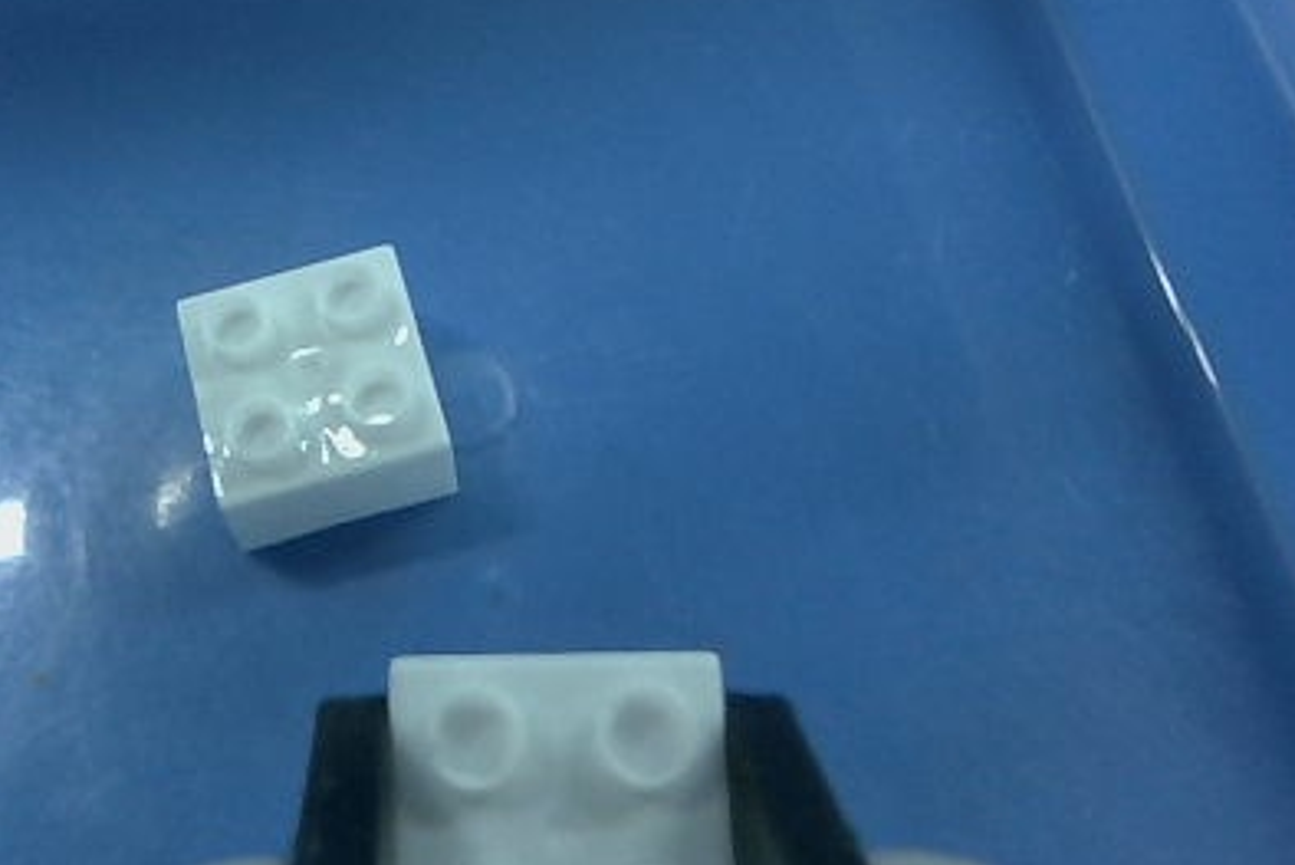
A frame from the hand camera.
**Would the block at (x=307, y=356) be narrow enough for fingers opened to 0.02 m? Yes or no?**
No

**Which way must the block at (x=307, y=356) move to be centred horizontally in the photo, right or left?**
right

